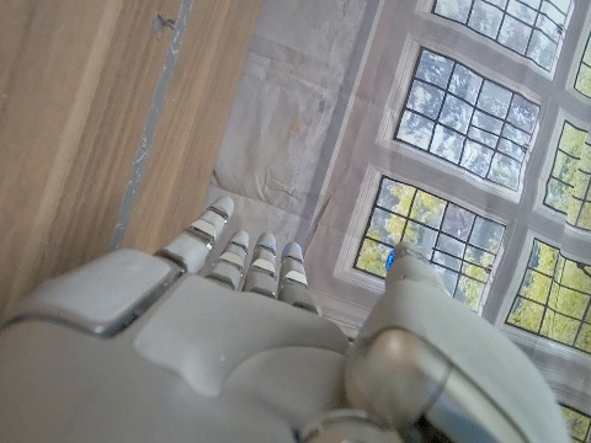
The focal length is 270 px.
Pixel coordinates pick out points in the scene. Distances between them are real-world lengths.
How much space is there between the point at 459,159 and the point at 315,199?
0.920ft

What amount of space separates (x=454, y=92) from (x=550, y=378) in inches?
22.80

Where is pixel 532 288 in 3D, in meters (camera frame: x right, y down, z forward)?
(0.463, 0.123, 0.562)

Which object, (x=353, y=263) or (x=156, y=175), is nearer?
(x=156, y=175)

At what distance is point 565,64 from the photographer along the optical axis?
58.0cm

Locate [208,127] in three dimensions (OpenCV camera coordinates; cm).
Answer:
(-12.4, -12.3, 38.5)

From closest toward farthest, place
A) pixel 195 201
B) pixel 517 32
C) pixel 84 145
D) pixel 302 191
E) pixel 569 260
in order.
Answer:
pixel 84 145
pixel 195 201
pixel 302 191
pixel 517 32
pixel 569 260

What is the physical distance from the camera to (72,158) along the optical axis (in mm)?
146

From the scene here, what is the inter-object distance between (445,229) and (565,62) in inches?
15.61

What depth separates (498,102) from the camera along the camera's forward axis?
547mm

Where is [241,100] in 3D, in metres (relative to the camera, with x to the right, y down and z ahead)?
(-0.098, -0.201, 0.494)

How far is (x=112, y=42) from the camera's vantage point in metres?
0.155

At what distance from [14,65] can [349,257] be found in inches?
18.04

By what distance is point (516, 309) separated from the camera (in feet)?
1.832

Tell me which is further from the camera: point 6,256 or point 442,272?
point 442,272

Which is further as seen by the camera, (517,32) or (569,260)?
(569,260)

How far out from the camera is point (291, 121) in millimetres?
496

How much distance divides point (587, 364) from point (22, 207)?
93.2cm

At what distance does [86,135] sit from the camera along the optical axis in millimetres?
153

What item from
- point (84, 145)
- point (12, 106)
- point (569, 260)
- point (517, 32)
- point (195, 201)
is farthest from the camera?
point (569, 260)

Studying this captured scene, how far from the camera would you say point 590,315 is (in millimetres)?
609

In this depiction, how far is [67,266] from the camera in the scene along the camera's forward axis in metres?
0.164

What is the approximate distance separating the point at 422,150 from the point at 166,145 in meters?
0.442
